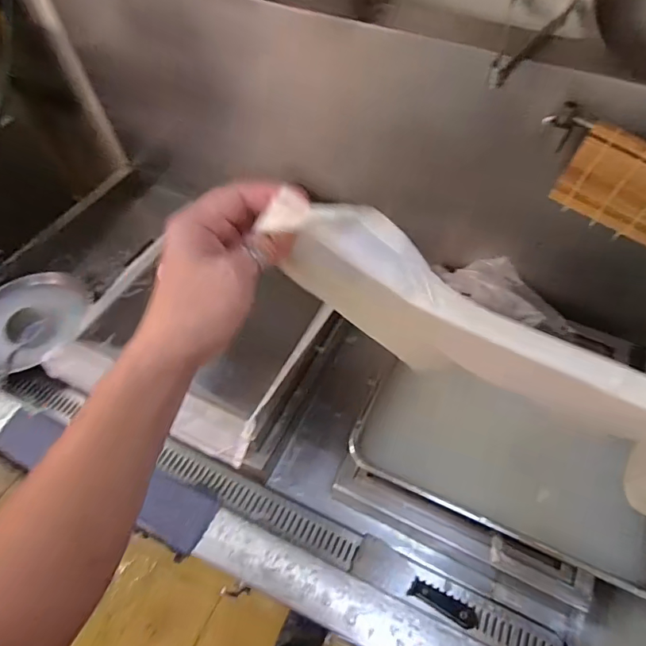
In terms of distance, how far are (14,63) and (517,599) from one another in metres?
1.830

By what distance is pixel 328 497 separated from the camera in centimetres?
79.5

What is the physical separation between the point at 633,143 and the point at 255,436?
696 mm

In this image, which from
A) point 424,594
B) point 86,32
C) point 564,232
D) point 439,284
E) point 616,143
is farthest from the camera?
point 86,32

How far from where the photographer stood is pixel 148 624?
1.307 m

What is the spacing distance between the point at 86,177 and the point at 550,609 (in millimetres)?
1934

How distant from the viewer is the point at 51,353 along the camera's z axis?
35.37 inches

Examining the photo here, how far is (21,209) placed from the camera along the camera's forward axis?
150.5 cm

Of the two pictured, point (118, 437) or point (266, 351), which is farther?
point (266, 351)

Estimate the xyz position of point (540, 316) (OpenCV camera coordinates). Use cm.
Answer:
(42.6, -0.9, 85.8)

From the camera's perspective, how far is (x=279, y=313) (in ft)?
2.745

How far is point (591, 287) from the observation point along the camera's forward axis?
0.984 metres

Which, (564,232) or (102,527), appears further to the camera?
(564,232)

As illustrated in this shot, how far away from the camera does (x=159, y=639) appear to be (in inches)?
50.75

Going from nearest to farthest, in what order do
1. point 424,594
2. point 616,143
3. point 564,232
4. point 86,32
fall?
point 616,143 < point 424,594 < point 564,232 < point 86,32

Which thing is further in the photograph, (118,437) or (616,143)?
(616,143)

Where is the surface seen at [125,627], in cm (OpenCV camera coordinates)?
(-58.6, 91.5, 130.4)

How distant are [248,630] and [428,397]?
1038 millimetres

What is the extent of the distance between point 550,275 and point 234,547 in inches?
35.02

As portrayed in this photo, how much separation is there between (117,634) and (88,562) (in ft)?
4.302

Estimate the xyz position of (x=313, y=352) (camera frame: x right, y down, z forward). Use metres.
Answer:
(-0.015, 0.062, 0.861)

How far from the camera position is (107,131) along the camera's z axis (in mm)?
1286

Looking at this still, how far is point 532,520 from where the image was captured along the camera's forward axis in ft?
2.305
